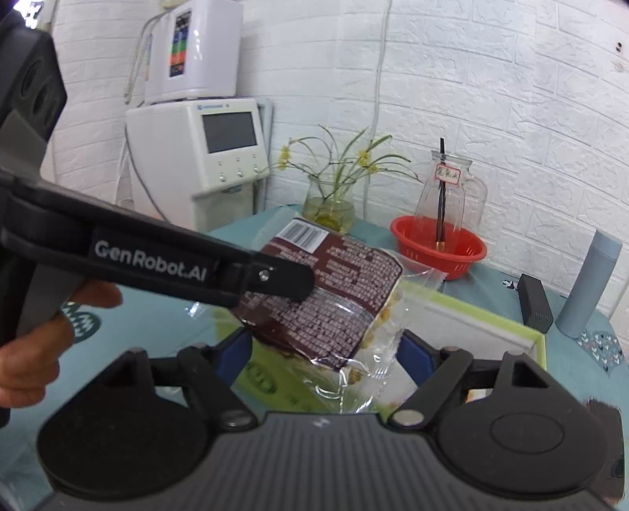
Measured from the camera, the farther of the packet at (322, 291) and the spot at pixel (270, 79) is the spot at pixel (270, 79).
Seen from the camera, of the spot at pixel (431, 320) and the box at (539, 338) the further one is the spot at pixel (431, 320).
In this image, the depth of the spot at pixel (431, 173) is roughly 0.488 meters.
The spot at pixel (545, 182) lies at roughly 0.438 meters from the camera.
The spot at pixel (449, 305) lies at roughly 0.283 meters from the camera.
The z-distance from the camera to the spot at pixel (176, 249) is 0.073 meters.
